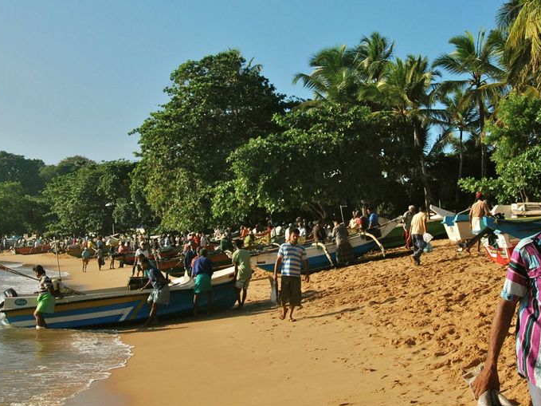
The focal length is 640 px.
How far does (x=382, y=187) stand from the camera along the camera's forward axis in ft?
94.1

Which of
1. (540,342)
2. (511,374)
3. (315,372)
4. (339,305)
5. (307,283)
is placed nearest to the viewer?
(540,342)

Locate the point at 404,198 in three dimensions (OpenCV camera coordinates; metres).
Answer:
(6.83, -0.25, 32.64)

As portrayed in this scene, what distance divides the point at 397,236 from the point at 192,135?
49.2 feet

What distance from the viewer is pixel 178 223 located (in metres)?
33.8

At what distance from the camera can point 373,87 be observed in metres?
30.7

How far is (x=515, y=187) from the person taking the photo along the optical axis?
63.1 ft

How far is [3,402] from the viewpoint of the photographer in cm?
824

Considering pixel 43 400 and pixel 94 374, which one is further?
pixel 94 374

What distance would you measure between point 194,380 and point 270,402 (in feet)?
6.72

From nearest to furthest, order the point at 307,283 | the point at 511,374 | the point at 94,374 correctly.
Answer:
the point at 511,374 < the point at 94,374 < the point at 307,283

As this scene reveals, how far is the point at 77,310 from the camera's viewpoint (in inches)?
538

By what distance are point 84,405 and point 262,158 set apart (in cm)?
1876

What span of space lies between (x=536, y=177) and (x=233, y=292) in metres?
9.67

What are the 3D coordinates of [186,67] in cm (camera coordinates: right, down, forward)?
(-443, -719, 3414)

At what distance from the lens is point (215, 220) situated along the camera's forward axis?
3208cm

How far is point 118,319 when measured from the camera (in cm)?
1396

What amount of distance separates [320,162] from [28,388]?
60.2 ft

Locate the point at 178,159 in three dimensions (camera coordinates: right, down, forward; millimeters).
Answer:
(-4757, -2228, 33408)

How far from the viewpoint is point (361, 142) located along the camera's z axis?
26837mm

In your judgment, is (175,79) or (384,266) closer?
(384,266)

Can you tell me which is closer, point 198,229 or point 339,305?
point 339,305

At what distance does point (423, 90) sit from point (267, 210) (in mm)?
9506
